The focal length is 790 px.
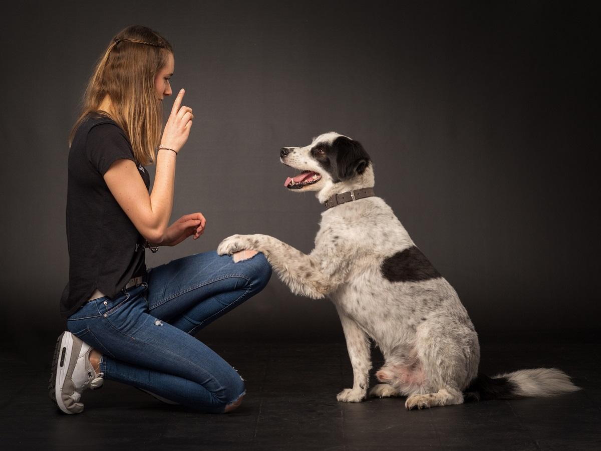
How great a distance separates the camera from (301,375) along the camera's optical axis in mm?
4070

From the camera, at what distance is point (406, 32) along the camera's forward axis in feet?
19.0

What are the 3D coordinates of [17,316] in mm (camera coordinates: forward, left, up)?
(5262, 1895, -608)

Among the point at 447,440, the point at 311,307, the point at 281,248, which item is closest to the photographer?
the point at 447,440

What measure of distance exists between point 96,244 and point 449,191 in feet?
11.1

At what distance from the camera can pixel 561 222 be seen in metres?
5.89

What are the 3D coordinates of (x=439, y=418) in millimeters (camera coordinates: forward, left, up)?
(3295, -582, -807)

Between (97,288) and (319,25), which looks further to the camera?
(319,25)

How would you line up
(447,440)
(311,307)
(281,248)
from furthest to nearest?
(311,307)
(281,248)
(447,440)

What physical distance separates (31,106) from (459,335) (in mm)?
3753

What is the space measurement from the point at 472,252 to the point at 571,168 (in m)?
1.00

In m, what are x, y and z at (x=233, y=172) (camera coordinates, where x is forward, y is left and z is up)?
(5.79, 0.50, 0.39)

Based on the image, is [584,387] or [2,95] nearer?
[584,387]

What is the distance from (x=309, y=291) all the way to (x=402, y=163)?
248 centimetres

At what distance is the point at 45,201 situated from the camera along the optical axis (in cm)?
583

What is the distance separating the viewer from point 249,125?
578cm

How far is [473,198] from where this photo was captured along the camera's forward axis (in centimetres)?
591

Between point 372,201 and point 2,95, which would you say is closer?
point 372,201

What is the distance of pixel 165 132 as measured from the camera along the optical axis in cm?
322

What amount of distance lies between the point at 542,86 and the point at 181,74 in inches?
105

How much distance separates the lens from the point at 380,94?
5832mm

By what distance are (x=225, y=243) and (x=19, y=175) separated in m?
2.91

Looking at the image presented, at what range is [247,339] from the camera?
489 centimetres
